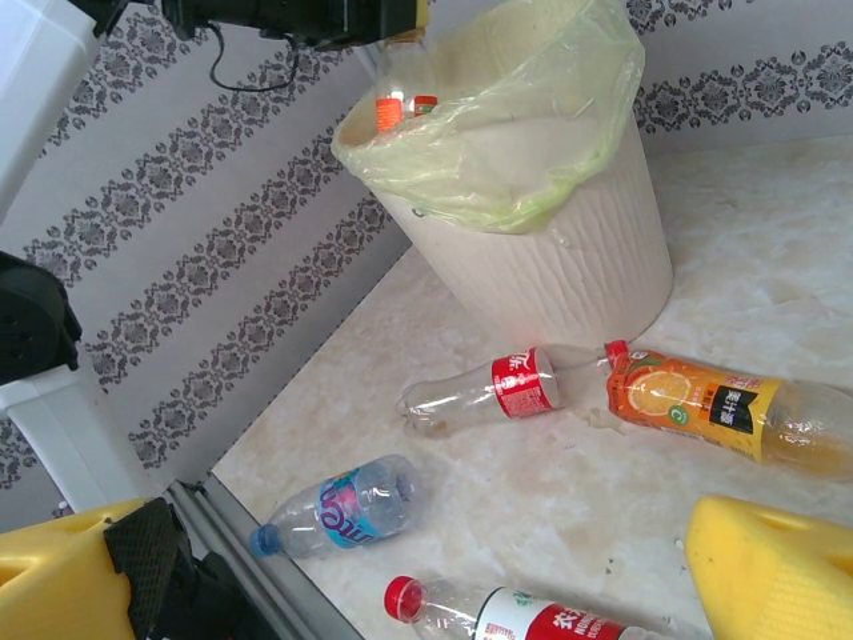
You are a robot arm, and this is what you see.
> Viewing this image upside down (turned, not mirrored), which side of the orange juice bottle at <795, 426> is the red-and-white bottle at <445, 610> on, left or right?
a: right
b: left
a
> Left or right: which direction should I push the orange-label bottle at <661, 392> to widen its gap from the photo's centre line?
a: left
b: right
b
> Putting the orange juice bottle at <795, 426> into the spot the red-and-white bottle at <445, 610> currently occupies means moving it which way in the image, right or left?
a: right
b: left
b
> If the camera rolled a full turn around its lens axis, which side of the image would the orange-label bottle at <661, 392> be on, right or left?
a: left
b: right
b
